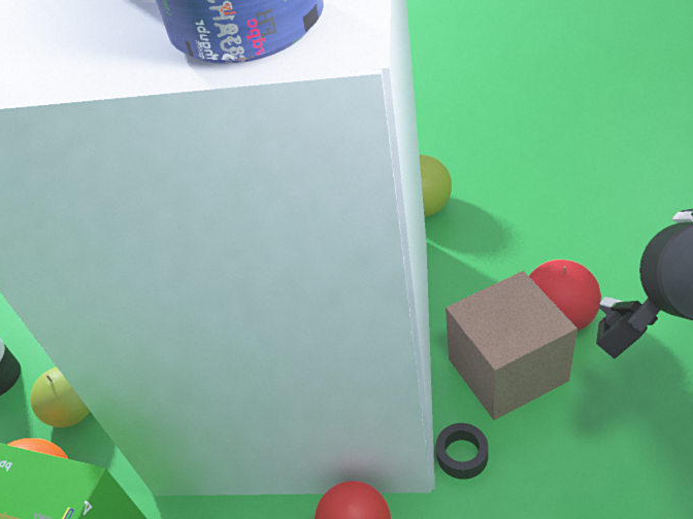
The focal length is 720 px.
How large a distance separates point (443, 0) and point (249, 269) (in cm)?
97.1

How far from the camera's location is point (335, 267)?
0.443 m

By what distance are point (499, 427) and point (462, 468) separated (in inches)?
2.61

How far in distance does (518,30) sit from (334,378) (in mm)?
838

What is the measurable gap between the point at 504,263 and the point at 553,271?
11.3cm

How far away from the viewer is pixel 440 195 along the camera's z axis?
86.9 centimetres

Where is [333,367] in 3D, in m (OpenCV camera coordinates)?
(-0.009, 0.078, 0.523)

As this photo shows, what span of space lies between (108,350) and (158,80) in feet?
0.772

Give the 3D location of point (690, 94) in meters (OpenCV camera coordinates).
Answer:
(0.476, -0.229, 1.004)

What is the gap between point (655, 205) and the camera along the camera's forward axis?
2.859 feet

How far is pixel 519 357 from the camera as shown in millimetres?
648

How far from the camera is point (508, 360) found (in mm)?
647

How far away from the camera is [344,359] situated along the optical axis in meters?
0.516

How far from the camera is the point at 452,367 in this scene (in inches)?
29.75

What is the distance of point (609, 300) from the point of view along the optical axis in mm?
573

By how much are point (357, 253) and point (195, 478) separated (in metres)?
0.346

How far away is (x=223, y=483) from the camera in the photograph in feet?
2.213

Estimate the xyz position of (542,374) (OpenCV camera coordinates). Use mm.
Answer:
(187, 109, 689)
